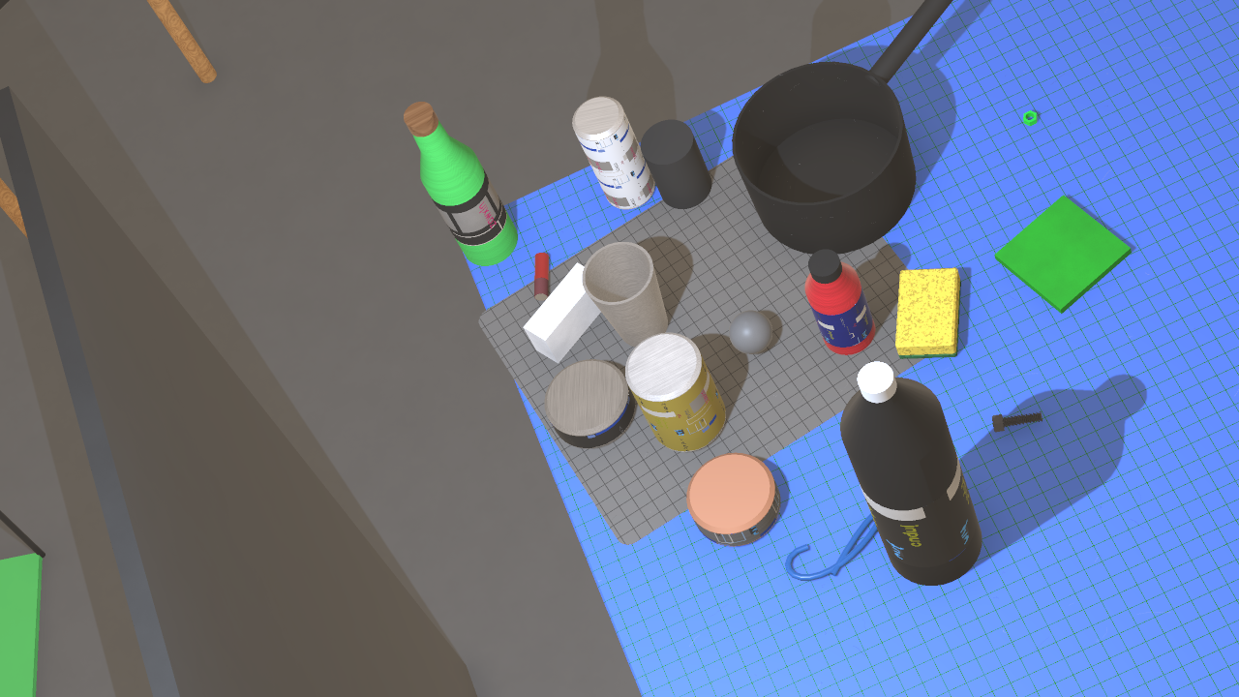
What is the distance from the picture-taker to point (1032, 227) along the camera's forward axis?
2.44 meters

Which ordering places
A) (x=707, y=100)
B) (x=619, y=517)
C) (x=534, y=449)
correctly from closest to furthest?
(x=619, y=517)
(x=534, y=449)
(x=707, y=100)

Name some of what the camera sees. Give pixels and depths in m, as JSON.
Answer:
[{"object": "bottle", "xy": [838, 304], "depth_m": 2.355}]

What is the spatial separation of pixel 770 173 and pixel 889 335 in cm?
23.4

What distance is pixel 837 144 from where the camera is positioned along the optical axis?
255.4cm

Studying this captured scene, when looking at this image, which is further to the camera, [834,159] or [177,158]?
[177,158]

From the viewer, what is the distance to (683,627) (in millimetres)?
2331

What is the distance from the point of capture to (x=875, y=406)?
2060 mm

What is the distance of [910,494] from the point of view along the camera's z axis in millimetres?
2132

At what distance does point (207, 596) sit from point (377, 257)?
1.67 meters

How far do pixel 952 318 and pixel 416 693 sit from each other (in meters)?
0.87

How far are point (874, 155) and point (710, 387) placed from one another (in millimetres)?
332

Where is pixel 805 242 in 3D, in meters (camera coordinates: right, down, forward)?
(0.184, -0.105, 2.482)

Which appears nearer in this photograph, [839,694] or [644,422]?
[839,694]

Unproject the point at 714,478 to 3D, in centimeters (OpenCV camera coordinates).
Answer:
(9.0, 12.2, 236.1)

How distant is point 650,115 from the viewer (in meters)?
3.77

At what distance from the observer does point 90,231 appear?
7.655 ft

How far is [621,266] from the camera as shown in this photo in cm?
246.9
